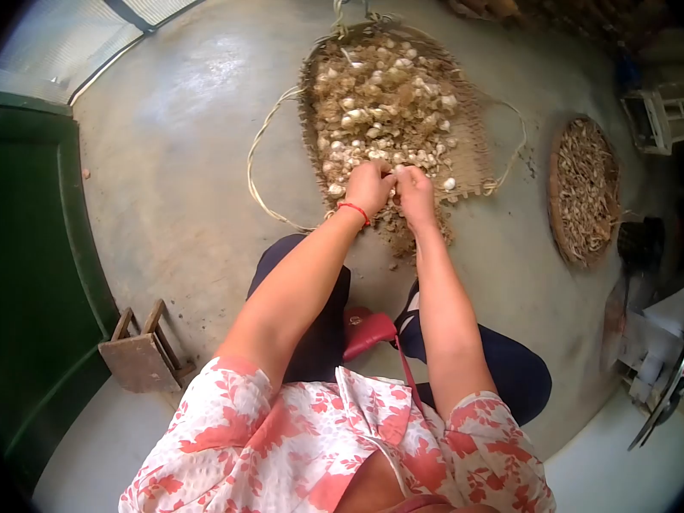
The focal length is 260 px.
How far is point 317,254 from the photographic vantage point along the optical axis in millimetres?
325

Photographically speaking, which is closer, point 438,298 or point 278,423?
point 278,423

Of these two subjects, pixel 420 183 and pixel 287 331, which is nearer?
pixel 287 331

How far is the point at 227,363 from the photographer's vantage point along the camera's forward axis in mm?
218

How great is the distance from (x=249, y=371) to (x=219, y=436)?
7.6 cm

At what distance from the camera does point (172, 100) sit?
49.3cm

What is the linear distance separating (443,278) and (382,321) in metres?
0.15

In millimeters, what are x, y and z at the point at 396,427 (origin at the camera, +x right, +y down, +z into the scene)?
(52, 169, 217)

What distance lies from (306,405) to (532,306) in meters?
0.89

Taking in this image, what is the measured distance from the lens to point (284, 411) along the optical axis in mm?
218

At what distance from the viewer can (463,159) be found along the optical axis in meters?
0.57

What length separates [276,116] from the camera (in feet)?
1.73

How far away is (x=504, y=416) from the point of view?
0.675ft

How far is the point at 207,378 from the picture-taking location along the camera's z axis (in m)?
0.20

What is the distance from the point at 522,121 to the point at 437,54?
36.6 cm

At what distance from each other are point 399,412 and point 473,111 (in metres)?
0.60

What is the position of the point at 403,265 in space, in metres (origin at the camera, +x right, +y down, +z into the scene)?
(0.153, 0.022, 0.652)

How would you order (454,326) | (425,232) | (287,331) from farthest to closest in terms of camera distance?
(425,232) > (454,326) > (287,331)

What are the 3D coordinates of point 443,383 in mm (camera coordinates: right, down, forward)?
(134, 170, 304)

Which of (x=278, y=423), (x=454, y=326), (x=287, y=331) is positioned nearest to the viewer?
(x=278, y=423)

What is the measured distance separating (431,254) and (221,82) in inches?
24.43

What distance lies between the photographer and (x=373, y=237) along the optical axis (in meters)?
0.64

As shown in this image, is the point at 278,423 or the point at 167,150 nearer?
the point at 278,423
